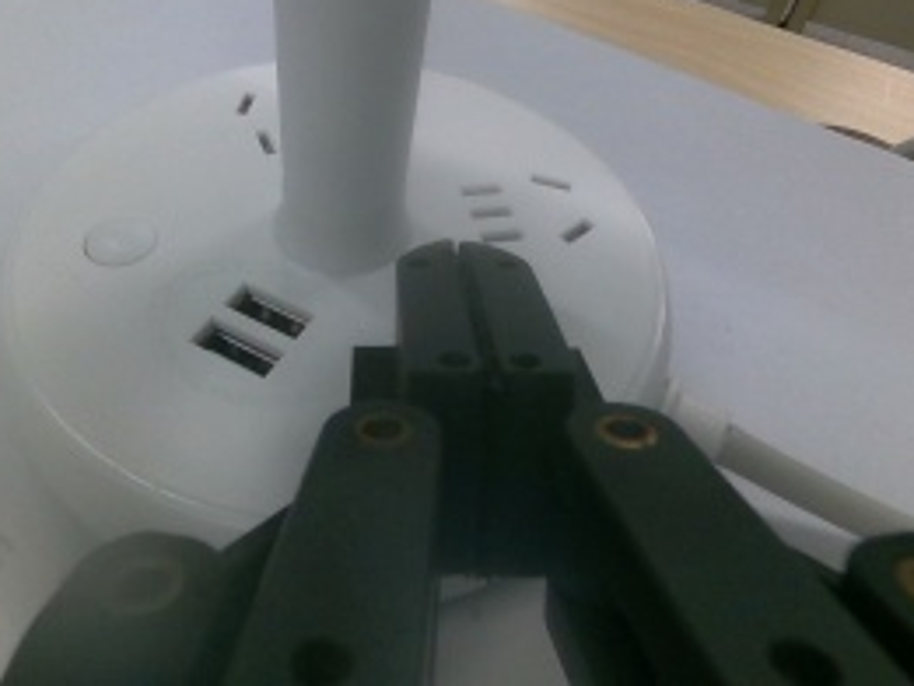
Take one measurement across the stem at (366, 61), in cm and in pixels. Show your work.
Actual span ≈ 2.0 cm
Edge pixels: (278, 61), (421, 61)
Span in pixels = 421 − 278 = 143 px
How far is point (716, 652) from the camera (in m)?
0.046
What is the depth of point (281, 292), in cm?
12.1
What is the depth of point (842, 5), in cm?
115.4
